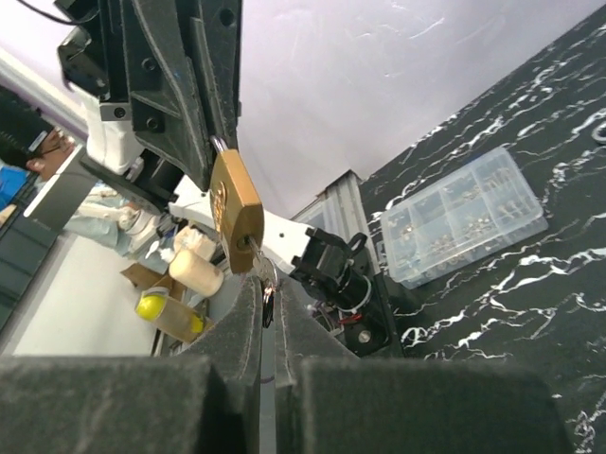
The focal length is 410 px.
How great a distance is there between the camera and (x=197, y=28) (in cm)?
18.4

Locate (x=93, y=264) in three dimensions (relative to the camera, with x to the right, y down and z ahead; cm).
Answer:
(-138.5, 24.6, 260.8)

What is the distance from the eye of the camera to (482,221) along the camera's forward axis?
530 millimetres

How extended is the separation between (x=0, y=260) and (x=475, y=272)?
2.462 meters

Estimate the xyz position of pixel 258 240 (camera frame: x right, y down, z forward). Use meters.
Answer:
(-0.016, 0.005, 0.145)

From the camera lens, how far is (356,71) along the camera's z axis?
2.442 ft

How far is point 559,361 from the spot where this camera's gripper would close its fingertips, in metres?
0.396

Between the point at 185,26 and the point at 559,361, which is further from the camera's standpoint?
the point at 559,361

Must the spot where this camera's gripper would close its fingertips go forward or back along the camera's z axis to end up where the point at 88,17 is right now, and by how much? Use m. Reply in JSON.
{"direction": "forward", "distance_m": 0.123}

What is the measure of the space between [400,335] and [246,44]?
0.534 m

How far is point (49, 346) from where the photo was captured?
6.911ft

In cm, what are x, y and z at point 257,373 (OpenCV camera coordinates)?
(-0.7, 2.3, 6.4)

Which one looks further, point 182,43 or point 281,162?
point 281,162

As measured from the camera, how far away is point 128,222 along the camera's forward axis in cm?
144.0

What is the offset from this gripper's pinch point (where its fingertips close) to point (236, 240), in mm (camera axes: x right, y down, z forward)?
(-11, -16, -7)

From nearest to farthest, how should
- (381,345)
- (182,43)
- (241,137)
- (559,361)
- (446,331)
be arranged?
(182,43) → (559,361) → (446,331) → (381,345) → (241,137)

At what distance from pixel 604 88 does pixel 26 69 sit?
893 mm

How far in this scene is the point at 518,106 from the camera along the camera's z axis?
66.0cm

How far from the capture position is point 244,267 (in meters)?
0.149

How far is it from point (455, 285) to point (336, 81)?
421 millimetres

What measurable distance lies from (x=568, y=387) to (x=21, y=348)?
7.798 ft

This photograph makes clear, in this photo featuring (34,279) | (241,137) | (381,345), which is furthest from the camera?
(34,279)

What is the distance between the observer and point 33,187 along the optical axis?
2547 mm

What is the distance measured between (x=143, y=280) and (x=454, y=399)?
2950 millimetres

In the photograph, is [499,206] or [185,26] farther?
[499,206]

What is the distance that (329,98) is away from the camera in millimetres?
775

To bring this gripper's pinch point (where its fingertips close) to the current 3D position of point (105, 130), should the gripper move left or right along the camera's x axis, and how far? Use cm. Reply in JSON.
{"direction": "left", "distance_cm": 20.4}
